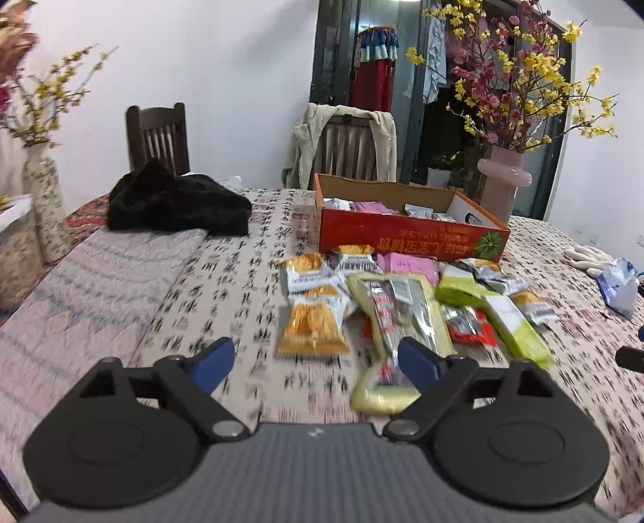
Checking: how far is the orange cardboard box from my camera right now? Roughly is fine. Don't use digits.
forty-two centimetres
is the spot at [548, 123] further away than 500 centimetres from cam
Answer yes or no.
no
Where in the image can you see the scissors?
not in frame
